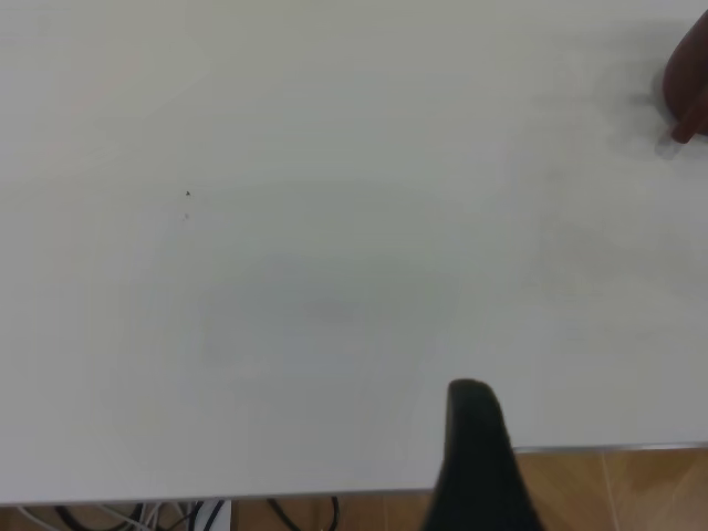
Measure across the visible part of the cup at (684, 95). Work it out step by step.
Physical size ≈ 8.1 cm
Edges: (684, 37), (684, 143)
Size in pixels = 143 - 37 = 106 px
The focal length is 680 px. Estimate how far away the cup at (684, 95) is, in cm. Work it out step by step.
Distance from the camera = focal length * physical size / size in pixels = 680 * 8.1 / 106 = 52.0 cm
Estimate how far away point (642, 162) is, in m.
0.550
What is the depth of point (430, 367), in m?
0.490
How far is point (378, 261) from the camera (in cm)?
52.0
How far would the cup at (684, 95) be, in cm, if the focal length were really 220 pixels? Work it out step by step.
Distance from the camera = focal length * physical size / size in pixels = 220 * 8.1 / 106 = 16.8 cm
